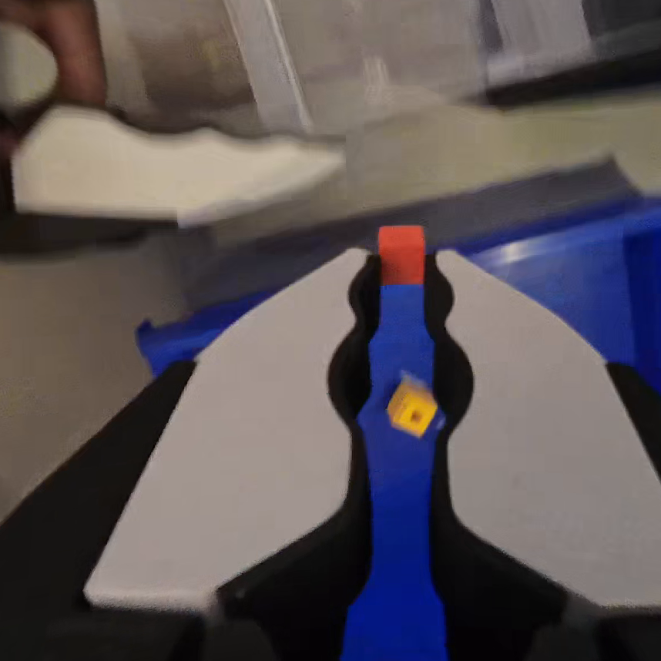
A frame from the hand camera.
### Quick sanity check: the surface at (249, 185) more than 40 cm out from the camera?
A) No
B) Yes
A

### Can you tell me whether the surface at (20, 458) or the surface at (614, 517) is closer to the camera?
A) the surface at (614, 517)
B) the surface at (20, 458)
A

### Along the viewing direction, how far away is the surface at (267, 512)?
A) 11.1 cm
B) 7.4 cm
B

